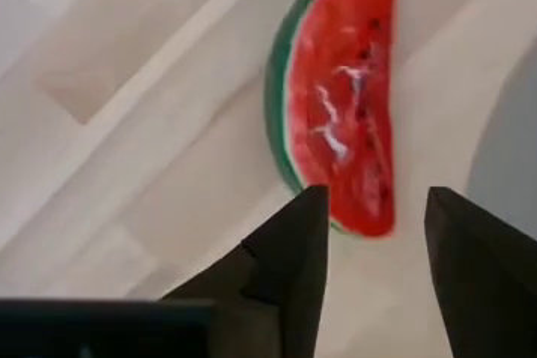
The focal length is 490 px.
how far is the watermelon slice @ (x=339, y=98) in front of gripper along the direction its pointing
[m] about 0.13 metres
